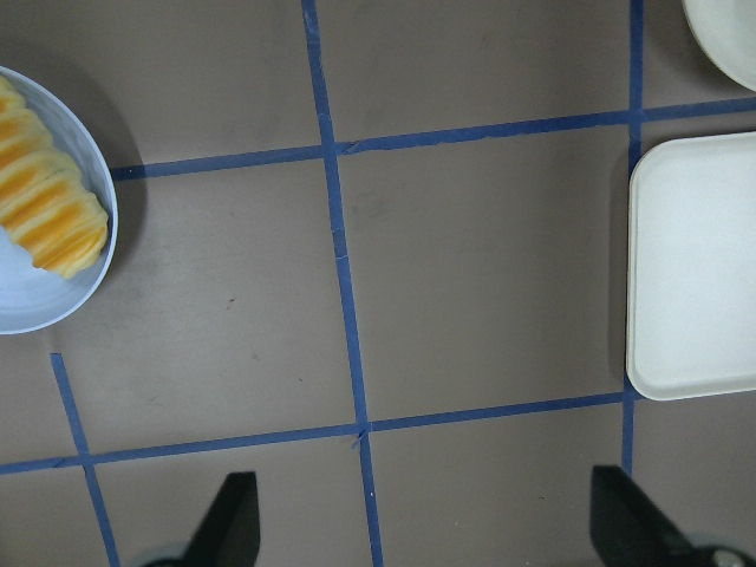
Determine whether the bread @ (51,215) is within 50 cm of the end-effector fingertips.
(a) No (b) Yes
(b) Yes

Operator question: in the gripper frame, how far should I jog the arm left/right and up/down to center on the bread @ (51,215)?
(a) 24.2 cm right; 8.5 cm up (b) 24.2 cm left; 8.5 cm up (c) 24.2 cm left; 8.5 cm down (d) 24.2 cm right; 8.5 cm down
(b) 24.2 cm left; 8.5 cm up

